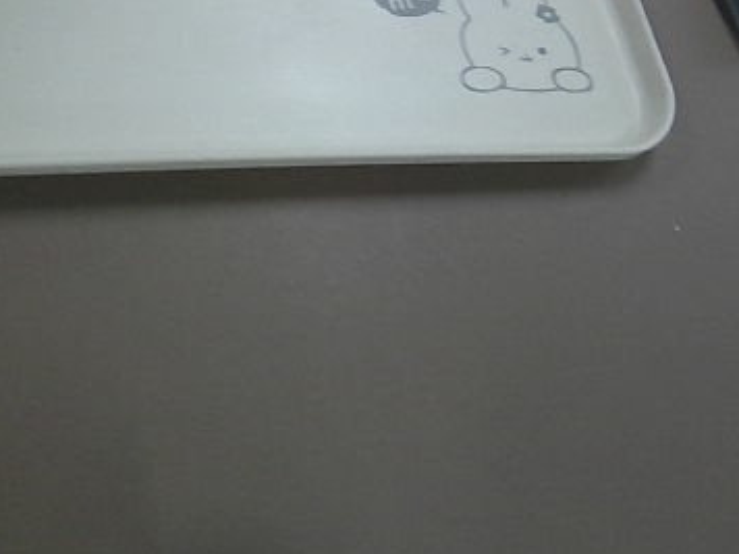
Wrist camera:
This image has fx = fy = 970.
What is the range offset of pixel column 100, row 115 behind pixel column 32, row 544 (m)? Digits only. 0.053
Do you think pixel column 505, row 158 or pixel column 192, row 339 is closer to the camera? pixel column 192, row 339
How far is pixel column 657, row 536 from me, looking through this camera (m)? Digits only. 0.325
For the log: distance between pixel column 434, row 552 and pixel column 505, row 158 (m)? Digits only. 0.143
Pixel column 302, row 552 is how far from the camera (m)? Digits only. 0.291
